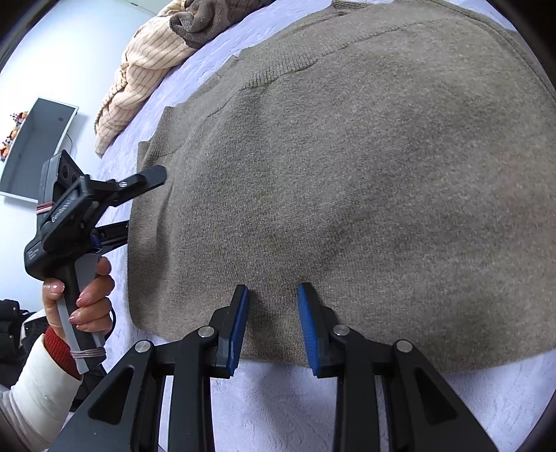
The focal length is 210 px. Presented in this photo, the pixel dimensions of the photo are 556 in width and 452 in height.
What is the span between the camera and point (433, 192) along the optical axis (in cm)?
8.4

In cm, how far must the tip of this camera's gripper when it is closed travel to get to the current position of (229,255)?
4.0

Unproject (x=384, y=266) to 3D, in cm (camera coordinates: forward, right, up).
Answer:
(9.7, 5.8, -1.5)

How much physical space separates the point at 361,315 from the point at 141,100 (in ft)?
2.29

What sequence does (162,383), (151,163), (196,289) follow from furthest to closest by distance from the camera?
(151,163) > (196,289) > (162,383)

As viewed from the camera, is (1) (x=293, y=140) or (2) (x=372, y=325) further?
(1) (x=293, y=140)

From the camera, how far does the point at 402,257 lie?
93 millimetres

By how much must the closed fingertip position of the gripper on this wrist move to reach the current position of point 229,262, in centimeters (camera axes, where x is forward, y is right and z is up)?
(1.2, -2.9, 2.0)

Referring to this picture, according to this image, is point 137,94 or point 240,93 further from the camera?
point 137,94

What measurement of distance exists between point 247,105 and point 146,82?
500 millimetres

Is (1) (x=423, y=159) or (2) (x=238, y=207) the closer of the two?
(1) (x=423, y=159)

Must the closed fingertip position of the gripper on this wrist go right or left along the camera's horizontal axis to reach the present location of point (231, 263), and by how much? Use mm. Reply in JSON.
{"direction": "left", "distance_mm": 28}

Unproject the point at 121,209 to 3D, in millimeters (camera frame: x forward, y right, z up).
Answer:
(311, -271, 50)

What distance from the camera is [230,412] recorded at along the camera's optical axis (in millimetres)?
133

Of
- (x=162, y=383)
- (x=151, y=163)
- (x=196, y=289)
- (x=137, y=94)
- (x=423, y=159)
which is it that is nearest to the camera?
(x=162, y=383)

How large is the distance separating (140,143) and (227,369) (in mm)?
340

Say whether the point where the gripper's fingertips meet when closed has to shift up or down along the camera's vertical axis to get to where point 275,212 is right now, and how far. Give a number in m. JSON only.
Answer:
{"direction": "up", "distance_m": 0.051}

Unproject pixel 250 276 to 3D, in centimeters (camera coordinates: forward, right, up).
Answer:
(13.2, -1.3, -2.5)

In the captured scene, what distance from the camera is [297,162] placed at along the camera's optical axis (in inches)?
4.99

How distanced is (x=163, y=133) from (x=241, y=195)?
0.20m

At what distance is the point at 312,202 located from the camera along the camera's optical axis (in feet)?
0.39

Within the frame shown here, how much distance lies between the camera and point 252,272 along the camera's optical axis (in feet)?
0.43

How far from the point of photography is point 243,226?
139mm

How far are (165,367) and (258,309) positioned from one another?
7.2 centimetres

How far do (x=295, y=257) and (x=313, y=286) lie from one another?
0.02 meters

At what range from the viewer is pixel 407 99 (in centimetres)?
8.7

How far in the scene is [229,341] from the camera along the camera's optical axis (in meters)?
0.07
